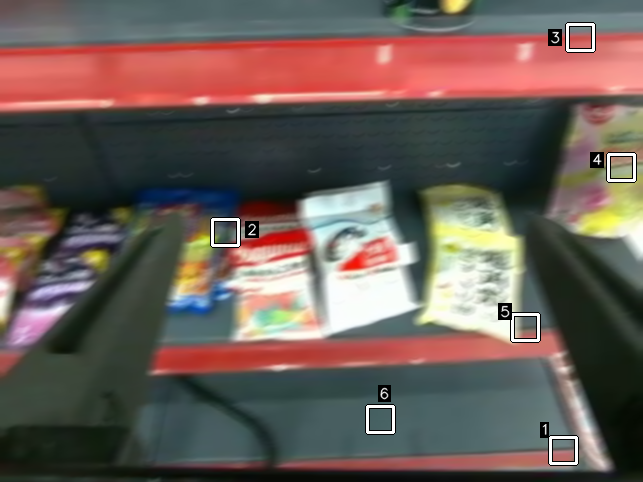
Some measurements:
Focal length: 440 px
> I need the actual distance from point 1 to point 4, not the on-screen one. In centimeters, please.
57.8 centimeters.
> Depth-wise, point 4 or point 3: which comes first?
Point 3.
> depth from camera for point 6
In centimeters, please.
92.5 centimeters.
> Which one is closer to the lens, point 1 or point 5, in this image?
Point 5.
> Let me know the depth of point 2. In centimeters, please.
71.4 centimeters.
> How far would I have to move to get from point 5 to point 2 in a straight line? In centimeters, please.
47.2 centimeters.
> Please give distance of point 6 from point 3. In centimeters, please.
80.9 centimeters.
